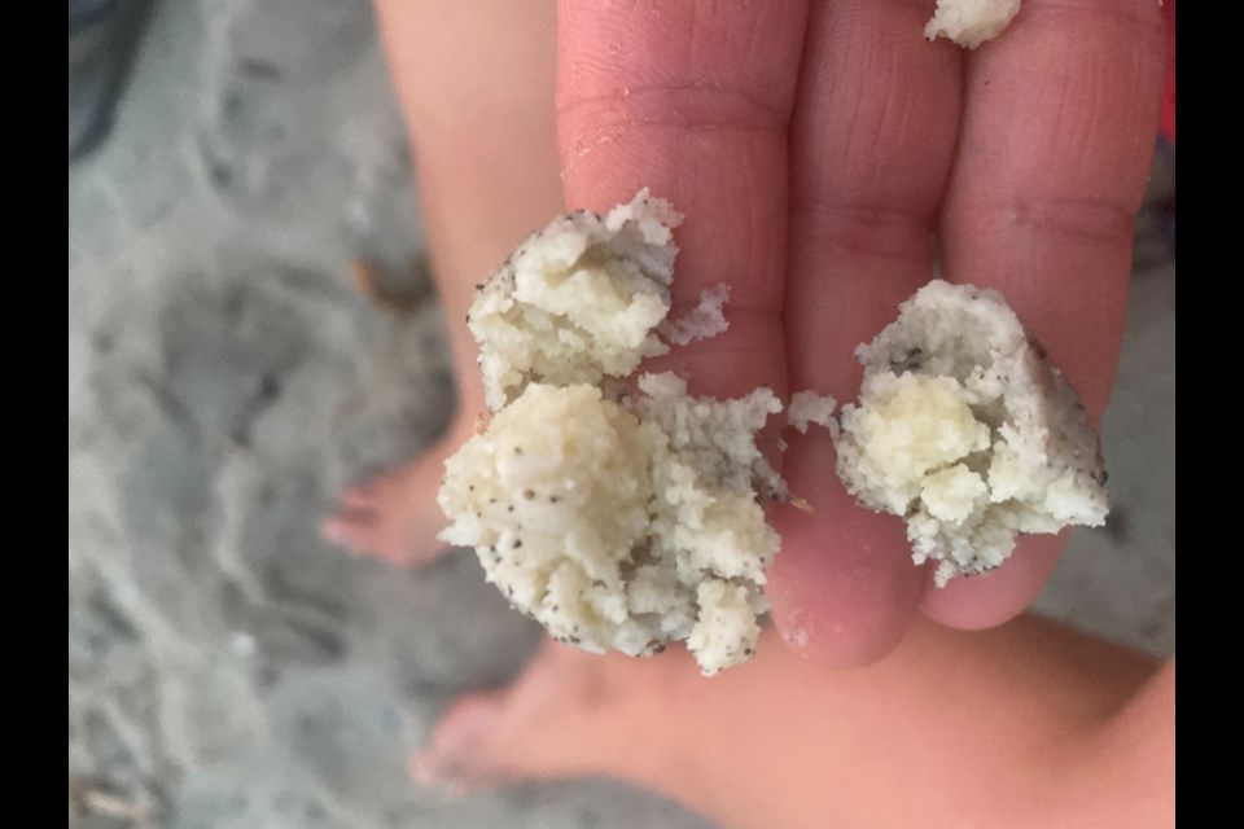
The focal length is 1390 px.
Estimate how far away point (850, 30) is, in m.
0.160
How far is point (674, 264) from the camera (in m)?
0.144
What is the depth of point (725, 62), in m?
0.152
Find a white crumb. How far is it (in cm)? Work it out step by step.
Position in the image: (613, 451)
Endpoints: (555, 222), (660, 649)
Span in the image = sqrt((660 - 555)^2 + (649 - 222)^2) = 440 px
True span ≈ 4.3 cm
Distance = focal length * true span / span in the image = 1390 * 4.3 / 440 = 13.6 cm
